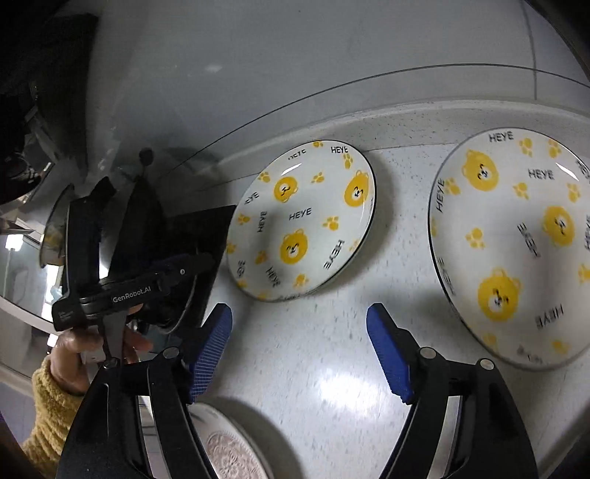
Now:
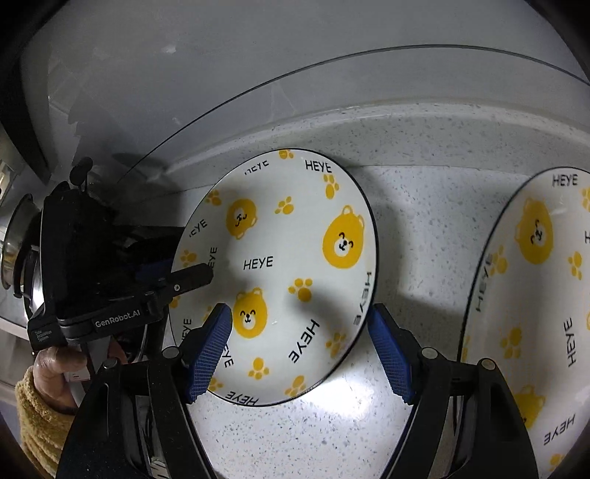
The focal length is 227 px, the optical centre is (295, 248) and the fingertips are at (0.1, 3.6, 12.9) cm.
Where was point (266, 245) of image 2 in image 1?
[305, 203]
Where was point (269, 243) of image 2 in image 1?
[306, 202]
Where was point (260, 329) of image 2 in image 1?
[302, 254]
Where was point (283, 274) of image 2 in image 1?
[318, 217]
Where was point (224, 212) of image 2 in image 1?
[272, 186]
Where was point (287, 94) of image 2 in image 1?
[318, 105]
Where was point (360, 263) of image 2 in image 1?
[367, 200]
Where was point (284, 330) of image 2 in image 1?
[319, 251]
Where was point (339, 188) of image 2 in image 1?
[353, 161]
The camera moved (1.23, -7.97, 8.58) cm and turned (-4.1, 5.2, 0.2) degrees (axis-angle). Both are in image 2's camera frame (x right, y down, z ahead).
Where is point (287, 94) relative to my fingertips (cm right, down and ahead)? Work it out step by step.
Match in image 1: (318, 105)
Lens distortion: too large to triangulate
Estimated depth ≈ 16.2 cm
Right of the camera ≈ -0.7 cm
Down from the camera ≈ -13.3 cm
From the fingertips = (right, down, depth) - fingertips = (-0.7, -13.3, 16.2) - (0.1, 3.6, 12.9) = (-0.8, -16.9, 3.3) cm
Between the fingers? no
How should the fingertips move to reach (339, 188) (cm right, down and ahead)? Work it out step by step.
Match in image 1: (353, 161)
Lens distortion: too large to triangulate
Estimated depth ≈ 15.1 cm
Right of the camera ≈ 3.0 cm
Down from the camera ≈ -4.2 cm
From the fingertips = (right, down, depth) - fingertips = (3.0, -4.2, 15.1) - (0.1, 3.6, 12.9) = (2.9, -7.8, 2.2) cm
Between the fingers? no
